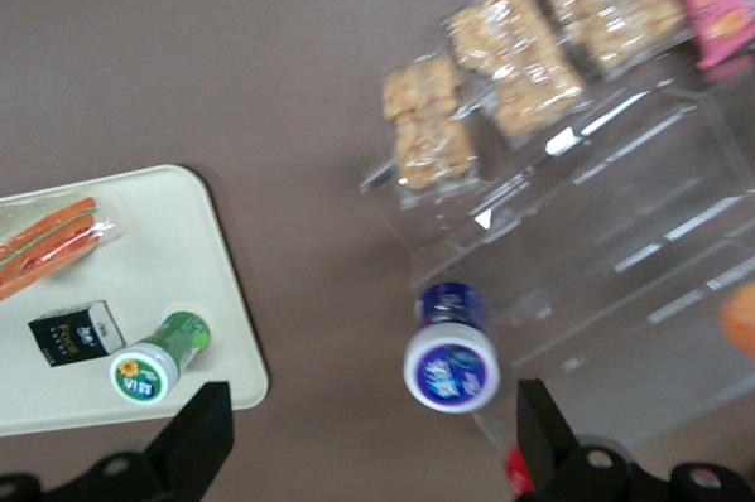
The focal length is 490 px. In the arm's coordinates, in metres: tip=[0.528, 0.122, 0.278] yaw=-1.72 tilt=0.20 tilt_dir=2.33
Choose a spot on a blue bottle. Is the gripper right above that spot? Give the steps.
Blue bottle: pixel (451, 360)
Going straight down, the gripper lands at: (434, 199)
Offset right in the image ≈ 0.018 m
Offset up in the image ≈ -0.068 m
Image right, in the arm's axes = (cos(yaw), sin(yaw)) = (cos(-1.72), sin(-1.72)) = (-0.149, -0.989)
Image up, in the arm's axes = (-sin(yaw), cos(yaw)) = (0.989, -0.149)
Move = offset right · image right + offset up · image up = 0.018 · (-0.149, -0.989) + (-0.068) · (0.989, -0.149) = (-0.070, -0.008) m
New position = tip + move = (0.528, 0.122) + (-0.070, -0.008) = (0.458, 0.114) m
Length of the move = √((-0.070)² + (-0.008)²) = 0.070 m
Lined up (within 0.02 m)? 0.070 ≥ 0.02, so no
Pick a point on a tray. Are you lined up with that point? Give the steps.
Tray: pixel (190, 236)
Going straight down, the gripper lands at: (434, 199)
Offset right in the image ≈ -0.242 m
Offset up in the image ≈ -0.050 m
Image right, in the arm's axes = (cos(yaw), sin(yaw)) = (cos(-1.72), sin(-1.72)) = (-0.149, -0.989)
Image up, in the arm's axes = (-sin(yaw), cos(yaw)) = (0.989, -0.149)
Move = offset right · image right + offset up · image up = -0.242 · (-0.149, -0.989) + (-0.050) · (0.989, -0.149) = (-0.013, 0.247) m
New position = tip + move = (0.528, 0.122) + (-0.013, 0.247) = (0.515, 0.369) m
Length of the move = √((-0.013)² + 0.247²) = 0.247 m
Lined up (within 0.02 m)? 0.247 ≥ 0.02, so no
